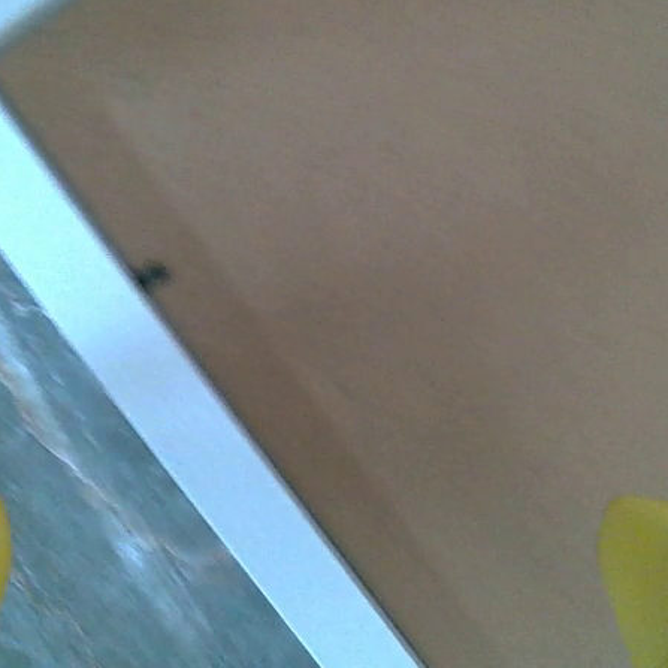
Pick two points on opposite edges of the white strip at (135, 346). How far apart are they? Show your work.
Real size ≈ 1.7 cm
Edge pixels: (97, 375), (163, 326)
Size in the image = √((163 − 97)² + (375 − 326)²) = 82 px
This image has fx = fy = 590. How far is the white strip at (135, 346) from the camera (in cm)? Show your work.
Depth = focal length × real size ÷ size in the image = 590 × 1.7 ÷ 82 = 12.2 cm
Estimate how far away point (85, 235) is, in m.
0.123
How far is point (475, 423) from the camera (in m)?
0.141
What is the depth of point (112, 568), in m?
0.152
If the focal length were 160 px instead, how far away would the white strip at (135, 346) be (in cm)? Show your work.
Depth = focal length × real size ÷ size in the image = 160 × 1.7 ÷ 82 = 3.3 cm
